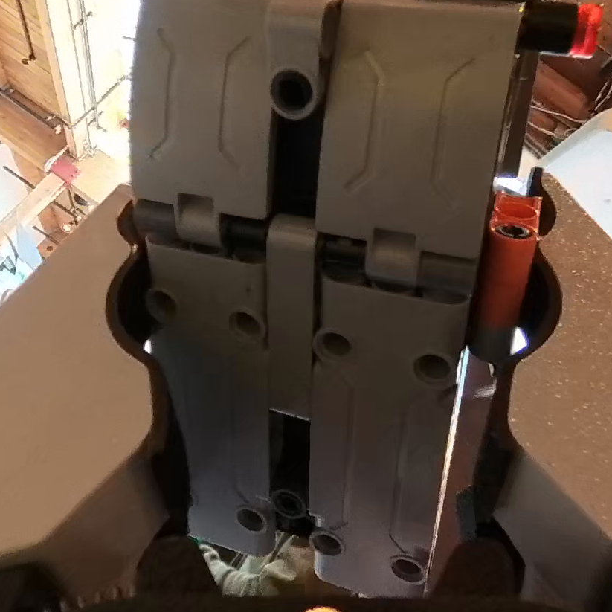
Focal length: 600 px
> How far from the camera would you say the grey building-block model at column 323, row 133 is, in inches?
3.6 inches.
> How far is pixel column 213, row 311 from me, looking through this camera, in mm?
105 millimeters.
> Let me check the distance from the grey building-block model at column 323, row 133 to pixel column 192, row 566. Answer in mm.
60 millimeters.
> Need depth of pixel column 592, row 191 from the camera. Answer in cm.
237.0 centimeters.
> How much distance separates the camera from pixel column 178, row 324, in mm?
109 millimeters.
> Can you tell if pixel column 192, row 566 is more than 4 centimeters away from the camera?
Yes.
